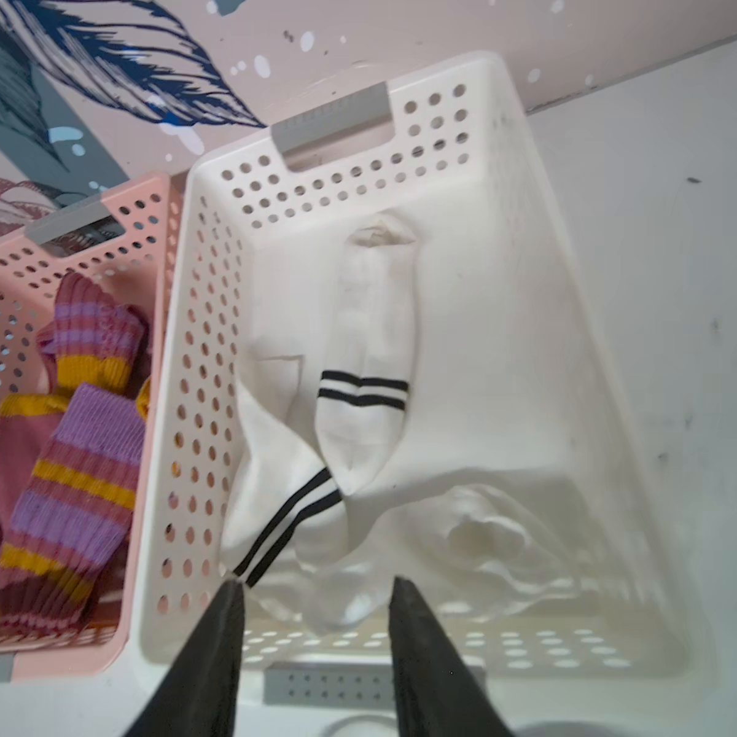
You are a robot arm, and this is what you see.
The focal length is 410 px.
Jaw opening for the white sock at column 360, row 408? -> 5.6 cm
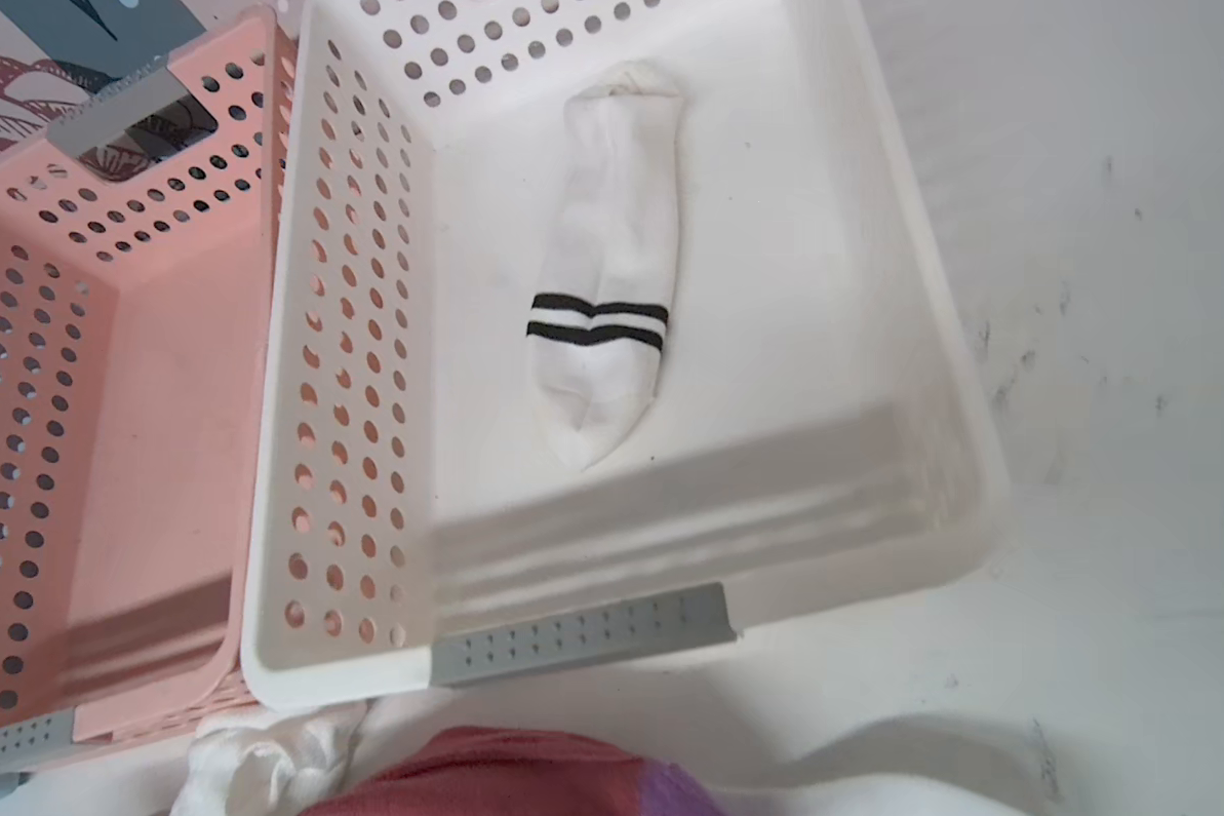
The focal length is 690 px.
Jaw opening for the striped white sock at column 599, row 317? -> 5.6 cm
